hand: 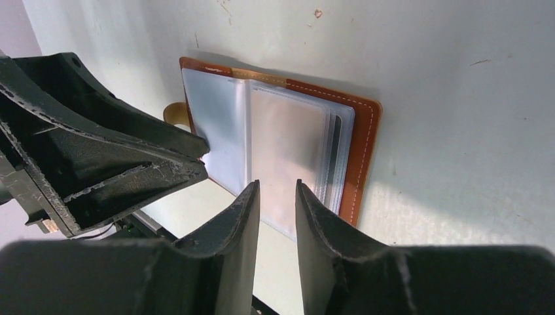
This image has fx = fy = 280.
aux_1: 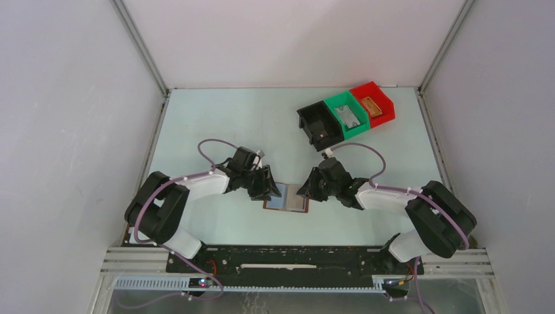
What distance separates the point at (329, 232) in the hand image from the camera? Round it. 3 inches
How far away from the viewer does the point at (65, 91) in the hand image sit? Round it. 8 inches
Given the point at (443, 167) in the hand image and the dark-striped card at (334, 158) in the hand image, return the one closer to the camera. The point at (443, 167) in the hand image
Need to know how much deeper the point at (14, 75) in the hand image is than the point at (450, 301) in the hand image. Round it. 4 inches
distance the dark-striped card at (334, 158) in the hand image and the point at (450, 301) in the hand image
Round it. 5 inches
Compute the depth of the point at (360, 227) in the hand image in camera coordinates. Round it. 6 inches
